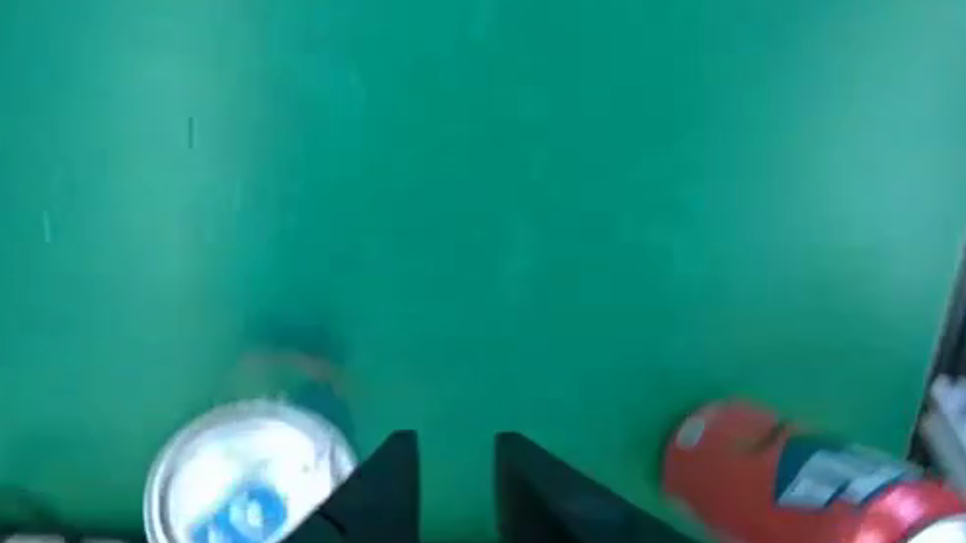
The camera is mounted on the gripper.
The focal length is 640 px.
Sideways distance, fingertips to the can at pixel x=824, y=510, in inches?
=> 5.5 in to the right
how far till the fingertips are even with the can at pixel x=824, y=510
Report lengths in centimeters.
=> approx. 9.2 cm
